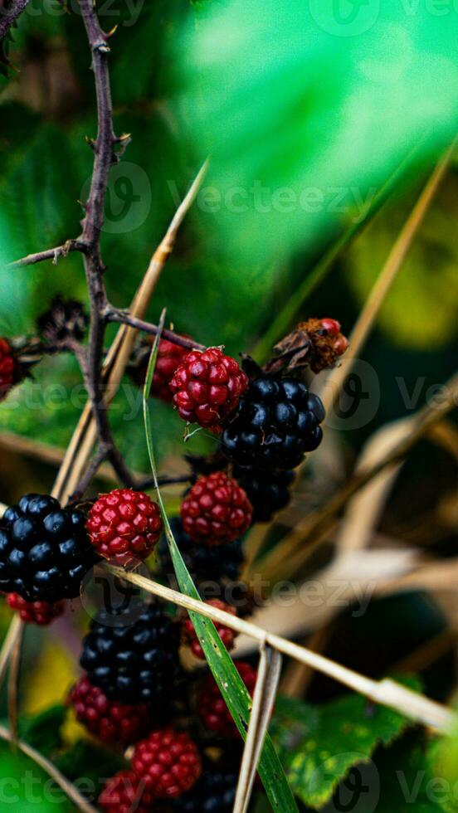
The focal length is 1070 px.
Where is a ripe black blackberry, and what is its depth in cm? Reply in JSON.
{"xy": [133, 656], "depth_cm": 20.8}
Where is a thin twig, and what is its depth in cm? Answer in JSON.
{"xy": [120, 350], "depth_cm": 22.8}
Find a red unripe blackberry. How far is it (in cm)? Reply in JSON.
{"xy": [207, 387], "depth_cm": 18.9}
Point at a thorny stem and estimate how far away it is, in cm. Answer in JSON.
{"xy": [148, 328], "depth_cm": 20.0}
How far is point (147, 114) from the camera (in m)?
0.28
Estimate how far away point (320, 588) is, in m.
0.32
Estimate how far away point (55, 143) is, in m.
0.28
